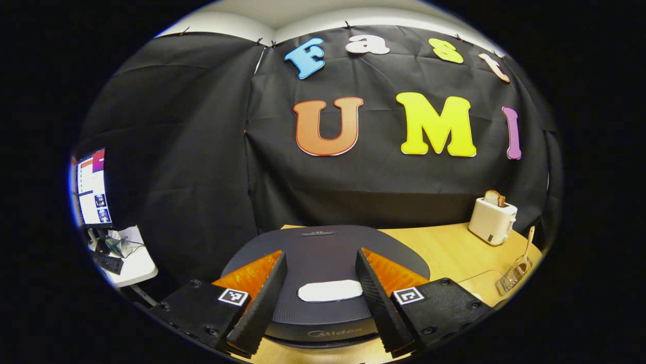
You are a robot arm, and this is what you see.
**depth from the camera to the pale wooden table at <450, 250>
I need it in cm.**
37.7 centimetres

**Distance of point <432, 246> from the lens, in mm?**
434 millimetres

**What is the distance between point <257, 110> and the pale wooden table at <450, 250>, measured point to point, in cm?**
109.4 centimetres

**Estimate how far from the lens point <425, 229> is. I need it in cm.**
57.1 centimetres

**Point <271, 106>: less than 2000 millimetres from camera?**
yes

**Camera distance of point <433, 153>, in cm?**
52.1 centimetres

